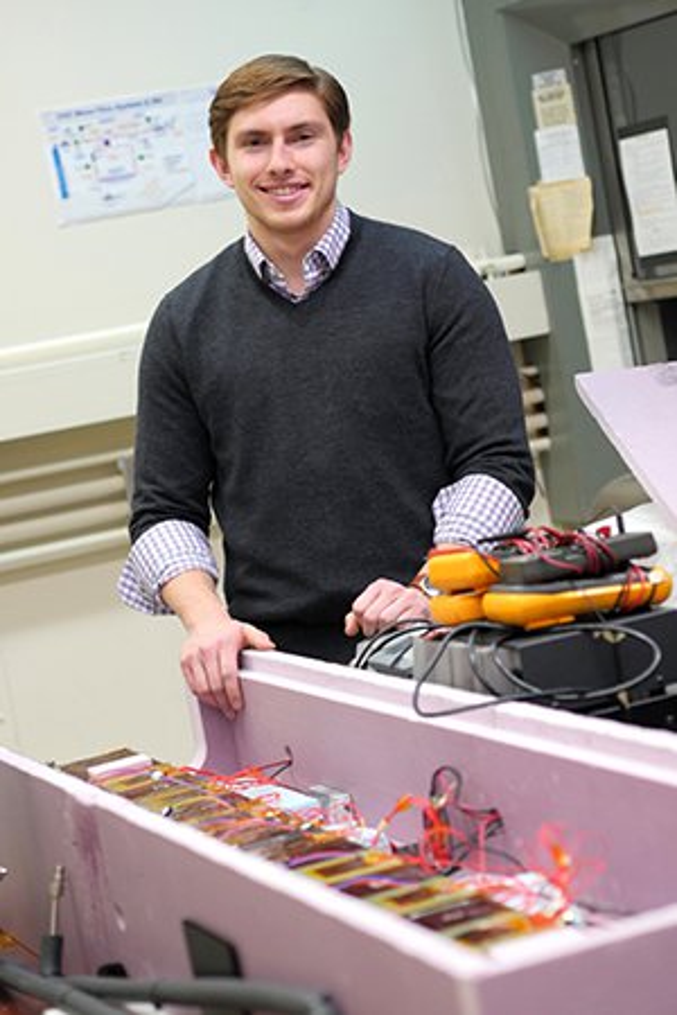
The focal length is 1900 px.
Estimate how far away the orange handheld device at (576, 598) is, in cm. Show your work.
Endpoints: (482, 612), (672, 586)
Actual size ≈ 18.5 cm
Apparent size = √((672 - 482)² + (612 - 586)²) = 192 px
Depth = focal length × actual size / apparent size = 1900 × 18.5 / 192 = 183.1 cm
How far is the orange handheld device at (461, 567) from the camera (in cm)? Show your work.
Endpoints: (424, 573), (498, 564)
Actual size ≈ 7.5 cm
Apparent size = √((498 - 424)² + (573 - 564)²) = 75 px
Depth = focal length × actual size / apparent size = 1900 × 7.5 / 75 = 190.0 cm
